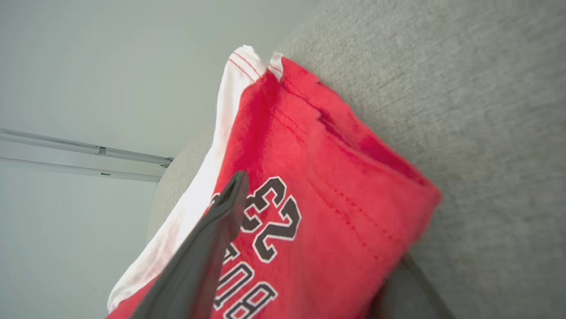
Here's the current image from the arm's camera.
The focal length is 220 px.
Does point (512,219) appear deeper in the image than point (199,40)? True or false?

False.

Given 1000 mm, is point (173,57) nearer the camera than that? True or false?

True.

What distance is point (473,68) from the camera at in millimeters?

69

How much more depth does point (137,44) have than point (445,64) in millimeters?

441

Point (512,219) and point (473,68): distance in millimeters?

48

